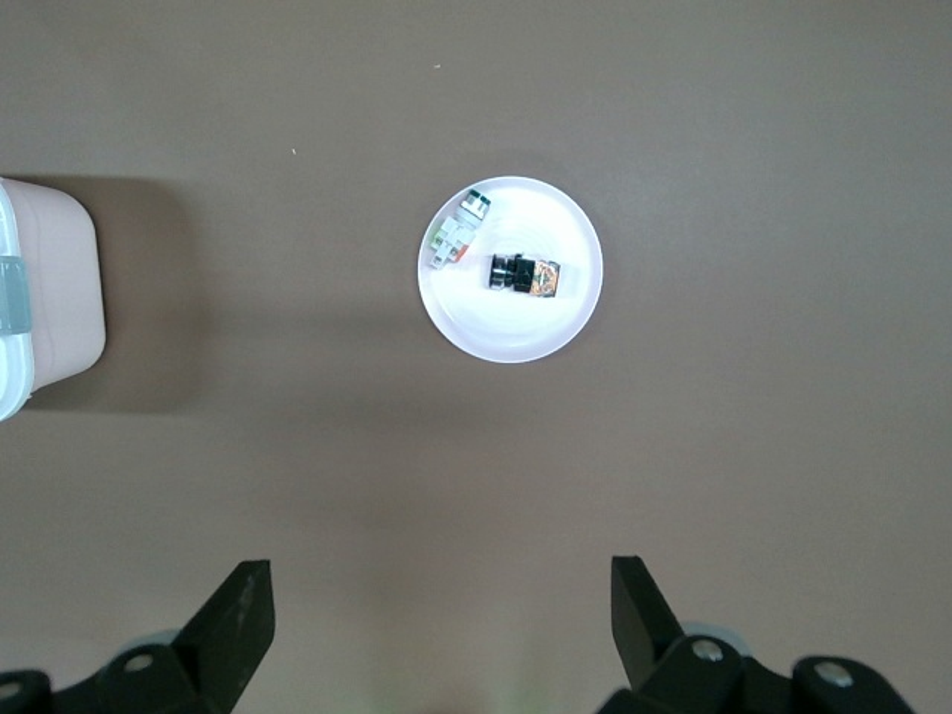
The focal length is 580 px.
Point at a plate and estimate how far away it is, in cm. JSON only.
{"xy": [500, 326], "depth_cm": 59.9}
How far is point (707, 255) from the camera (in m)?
0.570
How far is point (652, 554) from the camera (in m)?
0.632
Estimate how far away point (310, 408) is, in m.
0.632
